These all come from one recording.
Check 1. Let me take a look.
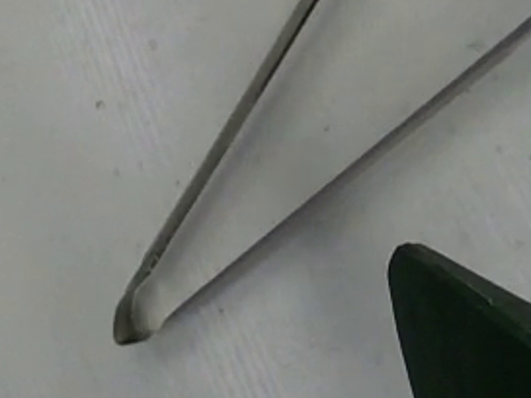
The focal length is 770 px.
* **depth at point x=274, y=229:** 31.9 centimetres
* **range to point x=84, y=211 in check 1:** 33.7 centimetres
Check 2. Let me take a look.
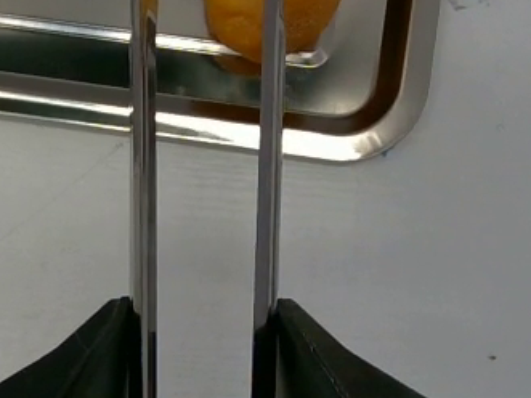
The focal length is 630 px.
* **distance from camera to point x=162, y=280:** 27.2 centimetres
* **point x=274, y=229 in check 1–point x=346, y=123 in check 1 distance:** 5.2 centimetres
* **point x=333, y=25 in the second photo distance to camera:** 27.7 centimetres
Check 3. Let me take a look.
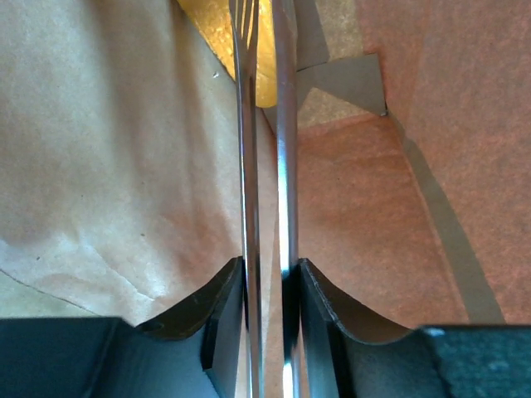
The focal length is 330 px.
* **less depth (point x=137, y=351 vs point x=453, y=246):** Point x=137, y=351
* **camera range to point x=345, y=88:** 25.8 centimetres
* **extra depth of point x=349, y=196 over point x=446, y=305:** 7.0 centimetres
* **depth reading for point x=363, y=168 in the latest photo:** 24.5 centimetres
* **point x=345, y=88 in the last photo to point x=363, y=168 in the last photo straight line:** 6.7 centimetres
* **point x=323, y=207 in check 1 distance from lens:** 31.8 centimetres
